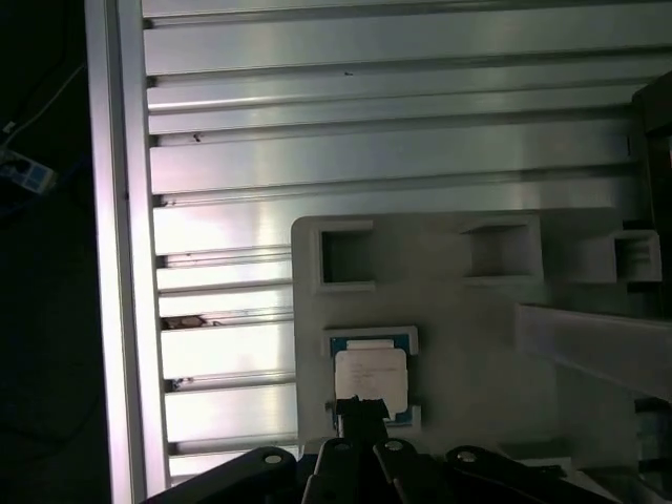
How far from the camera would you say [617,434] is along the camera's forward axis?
10.45 inches

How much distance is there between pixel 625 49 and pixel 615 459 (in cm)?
27.3

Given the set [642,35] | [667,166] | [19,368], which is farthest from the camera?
[19,368]

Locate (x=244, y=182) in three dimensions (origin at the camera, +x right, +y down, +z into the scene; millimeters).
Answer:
(-60, -49, 270)

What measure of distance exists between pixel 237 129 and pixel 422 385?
0.668 feet

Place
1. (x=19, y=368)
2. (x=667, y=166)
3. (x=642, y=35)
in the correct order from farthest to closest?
(x=19, y=368) → (x=642, y=35) → (x=667, y=166)

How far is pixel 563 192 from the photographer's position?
0.903 feet

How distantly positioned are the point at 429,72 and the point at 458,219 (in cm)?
10.1

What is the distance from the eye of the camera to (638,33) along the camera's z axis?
28.0cm

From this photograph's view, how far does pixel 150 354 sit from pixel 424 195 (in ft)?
0.670

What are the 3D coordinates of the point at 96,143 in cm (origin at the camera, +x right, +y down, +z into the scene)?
(-15.6, -7.4, 26.7)

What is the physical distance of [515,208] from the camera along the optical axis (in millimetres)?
274

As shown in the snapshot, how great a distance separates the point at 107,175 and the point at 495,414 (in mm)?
292

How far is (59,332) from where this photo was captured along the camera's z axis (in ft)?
3.471

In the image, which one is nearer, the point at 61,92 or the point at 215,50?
the point at 215,50

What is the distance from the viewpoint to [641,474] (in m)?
0.271

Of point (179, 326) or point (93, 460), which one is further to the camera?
point (93, 460)

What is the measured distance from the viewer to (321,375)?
0.259 m

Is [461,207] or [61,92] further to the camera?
[61,92]

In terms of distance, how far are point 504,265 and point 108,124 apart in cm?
27.1

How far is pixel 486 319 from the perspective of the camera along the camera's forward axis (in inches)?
10.41

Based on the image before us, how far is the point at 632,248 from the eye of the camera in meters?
0.243

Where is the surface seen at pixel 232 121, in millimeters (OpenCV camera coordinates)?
(-68, -89, 272)
